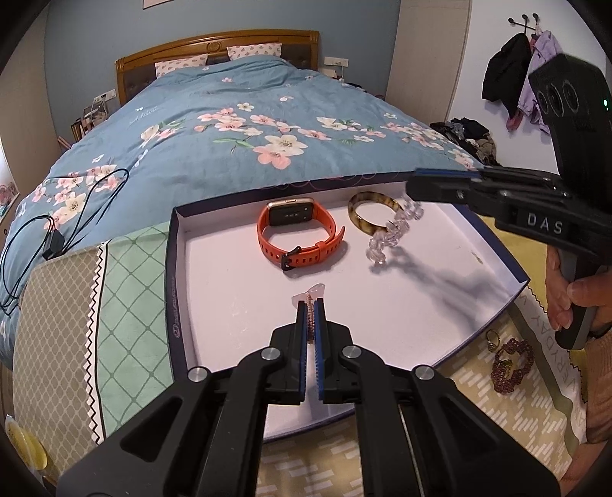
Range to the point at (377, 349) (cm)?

14.5 centimeters

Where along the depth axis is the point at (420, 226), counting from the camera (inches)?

9.3 inches

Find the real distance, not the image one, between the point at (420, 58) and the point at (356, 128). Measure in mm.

1804 millimeters

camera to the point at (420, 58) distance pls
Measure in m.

1.483 meters

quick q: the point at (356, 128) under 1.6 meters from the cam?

Yes

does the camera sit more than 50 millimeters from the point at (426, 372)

Yes

